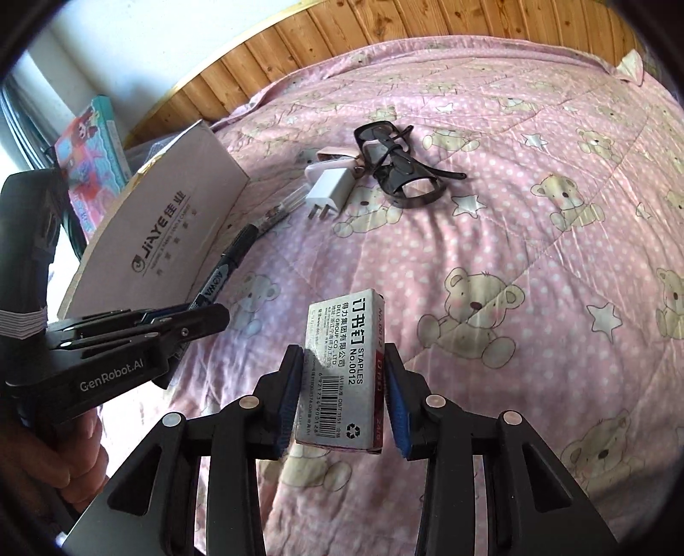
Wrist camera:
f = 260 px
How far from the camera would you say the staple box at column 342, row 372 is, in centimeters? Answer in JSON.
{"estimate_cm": 10.3}
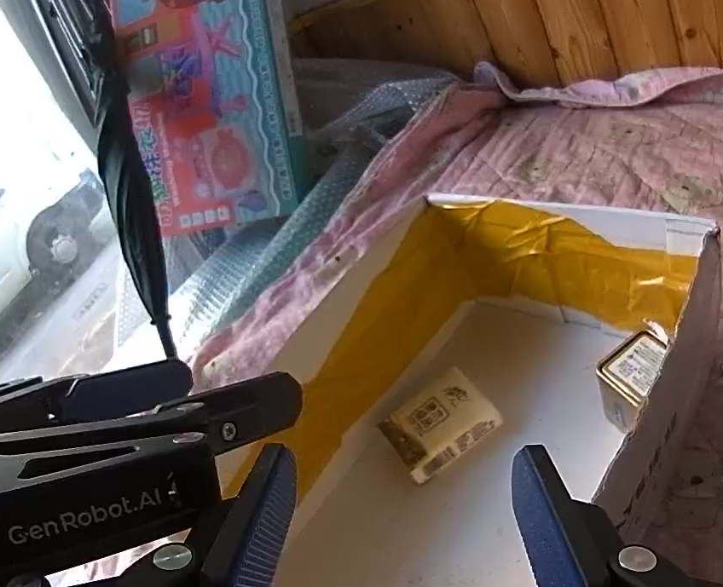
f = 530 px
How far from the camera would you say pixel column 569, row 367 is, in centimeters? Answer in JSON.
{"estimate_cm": 36.7}
